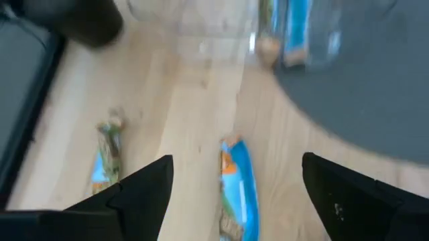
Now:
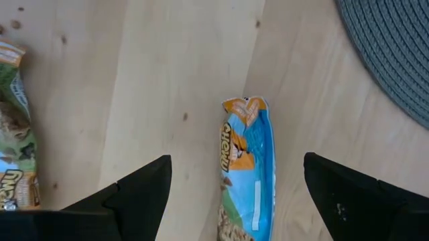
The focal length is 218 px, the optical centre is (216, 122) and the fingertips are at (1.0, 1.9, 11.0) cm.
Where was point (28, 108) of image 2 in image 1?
[120, 148]
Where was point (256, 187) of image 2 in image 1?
[240, 186]
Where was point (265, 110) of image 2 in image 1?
[242, 140]
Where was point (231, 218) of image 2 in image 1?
[227, 212]
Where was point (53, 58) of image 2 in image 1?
[135, 124]
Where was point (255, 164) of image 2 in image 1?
[237, 169]
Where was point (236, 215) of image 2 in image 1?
[230, 209]
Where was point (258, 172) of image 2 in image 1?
[240, 174]
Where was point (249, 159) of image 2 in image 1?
[233, 167]
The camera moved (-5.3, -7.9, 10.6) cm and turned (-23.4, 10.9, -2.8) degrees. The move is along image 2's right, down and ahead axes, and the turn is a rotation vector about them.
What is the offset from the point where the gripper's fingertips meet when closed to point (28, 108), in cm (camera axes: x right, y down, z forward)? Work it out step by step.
Match in image 1: (120, 148)
Lens distortion: small
Corrected for the turn = (120, 148) rotated by (23.4, -10.9, 2.8) degrees = (60, 48)
Shift in y = 48 - 108 = -60 px
Pixels from centre = 48 - 122 = -74 px
Depth = (focal length * move down - pixels from centre * move ahead) / shift = (218 * (-7.9) - (-74) * 10.6) / (-60) = (-1722.2 - (-784.4)) / (-60) = -937.8 / (-60) = 15.6 cm
Right of the camera ~ -13.7 cm
Down from the camera ~ -1.1 cm
Offset = (right, down, depth) - fingertips = (-13.7, -1.1, 15.6) - (1.0, 1.9, 11.0) = (-14.7, -3.0, 4.6) cm
Is that point where the fingertips would close? no
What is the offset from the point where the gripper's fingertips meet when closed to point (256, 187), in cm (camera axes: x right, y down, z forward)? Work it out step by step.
Match in image 1: (240, 186)
Lens distortion: small
Corrected for the turn = (240, 186) rotated by (23.4, -10.9, 2.8) degrees = (197, 95)
Shift in y = 95 - 187 = -92 px
Pixels from centre = 95 - 122 = -27 px
Depth = (focal length * move down - pixels from centre * move ahead) / shift = (218 * (-7.9) - (-27) * 10.6) / (-92) = (-1722.2 - (-286.2)) / (-92) = -1436 / (-92) = 15.6 cm
Right of the camera = (x - centre x) * depth / focal length = (256 - 216) * 15.6 / 218 = 2.9 cm
Down from the camera = (y - centre y) * depth / focal length = (187 - 122) * 15.6 / 218 = 4.7 cm
Offset = (right, down, depth) - fingertips = (2.9, 4.7, 15.6) - (1.0, 1.9, 11.0) = (1.9, 2.8, 4.6) cm
Is that point where the fingertips would close? no
